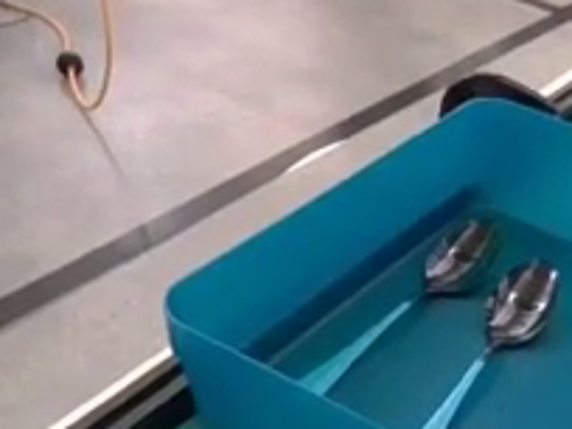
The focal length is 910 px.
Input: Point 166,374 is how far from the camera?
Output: 40.5 cm
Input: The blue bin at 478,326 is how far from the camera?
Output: 44.7 cm
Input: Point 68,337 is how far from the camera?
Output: 178.5 cm
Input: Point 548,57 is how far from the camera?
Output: 282.0 cm
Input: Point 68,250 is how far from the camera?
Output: 201.0 cm
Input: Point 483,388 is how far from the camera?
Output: 41.1 cm
